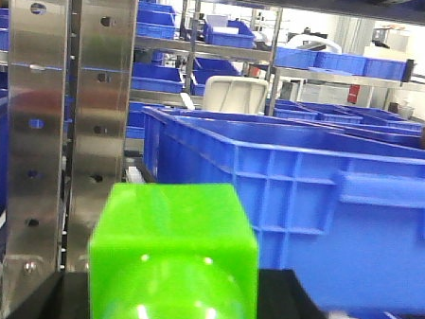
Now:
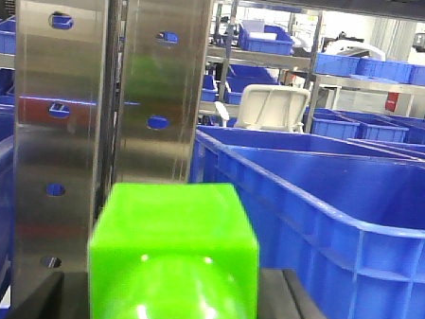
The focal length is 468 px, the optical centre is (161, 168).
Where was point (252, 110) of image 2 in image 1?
[215, 100]
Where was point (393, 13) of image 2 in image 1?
[322, 8]
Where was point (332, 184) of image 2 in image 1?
hidden
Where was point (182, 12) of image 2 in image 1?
[116, 4]
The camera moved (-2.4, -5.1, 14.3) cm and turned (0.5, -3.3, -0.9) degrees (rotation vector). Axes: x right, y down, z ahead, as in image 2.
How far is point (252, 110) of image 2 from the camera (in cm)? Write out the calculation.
In image 1: (215, 100)
Lens distortion: small
Without the rotation = (215, 100) rotated by (-0.5, 3.3, 0.9) degrees = (243, 105)
Shift in x = 243 - 252 = -9 px, too small to triangulate
Depth by eye: about 261.9 cm
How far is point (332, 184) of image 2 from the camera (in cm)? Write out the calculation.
In image 1: hidden, so can't triangulate
Depth by eye: about 70.0 cm
